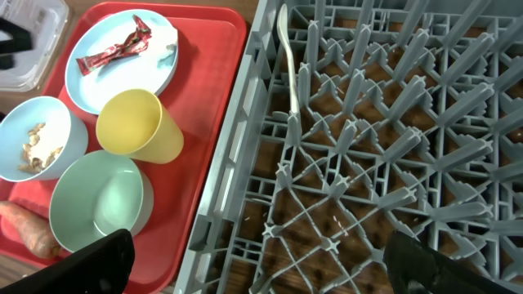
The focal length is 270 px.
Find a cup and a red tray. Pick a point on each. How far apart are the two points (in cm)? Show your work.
Cup: pixel (139, 131), depth ≈ 32.4 cm
Red tray: pixel (211, 27), depth ≈ 40.7 cm
Gap across the image ≈ 18.1 cm
Depth gap = 40.7 - 32.4 = 8.3 cm
Straight-line distance = √(gap across the image² + depth gap²) = √(18.1² + 8.3²) = 19.9 cm
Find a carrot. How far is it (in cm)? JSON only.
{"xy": [31, 225], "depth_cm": 32.4}
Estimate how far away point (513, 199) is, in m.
0.257
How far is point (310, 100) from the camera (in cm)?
33.1
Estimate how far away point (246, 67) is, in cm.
25.9
